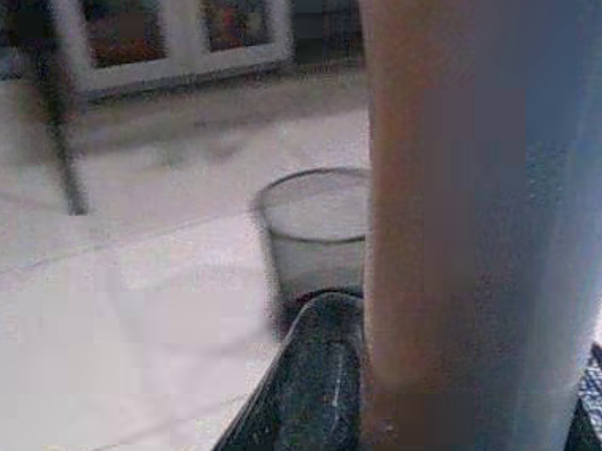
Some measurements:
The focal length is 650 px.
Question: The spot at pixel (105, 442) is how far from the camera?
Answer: From the viewpoint of this photo, the spot at pixel (105, 442) is 0.892 metres away.

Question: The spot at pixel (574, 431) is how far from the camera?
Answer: From the viewpoint of this photo, the spot at pixel (574, 431) is 0.060 metres away.

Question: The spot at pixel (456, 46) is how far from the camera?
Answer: From the viewpoint of this photo, the spot at pixel (456, 46) is 0.049 metres away.

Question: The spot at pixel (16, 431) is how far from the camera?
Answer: From the viewpoint of this photo, the spot at pixel (16, 431) is 0.922 metres away.

